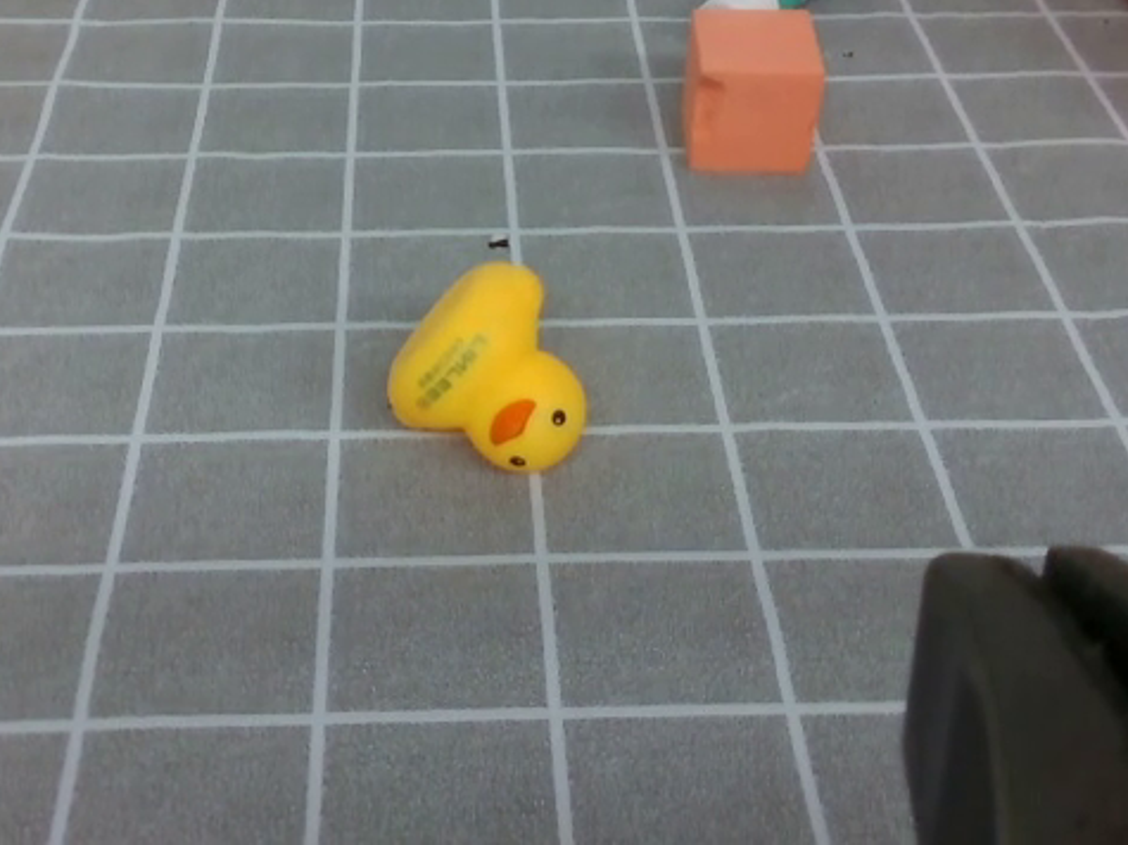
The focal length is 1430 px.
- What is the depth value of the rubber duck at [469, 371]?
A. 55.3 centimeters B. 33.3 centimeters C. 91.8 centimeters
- B
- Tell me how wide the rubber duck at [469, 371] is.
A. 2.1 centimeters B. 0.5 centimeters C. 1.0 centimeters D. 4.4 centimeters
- D
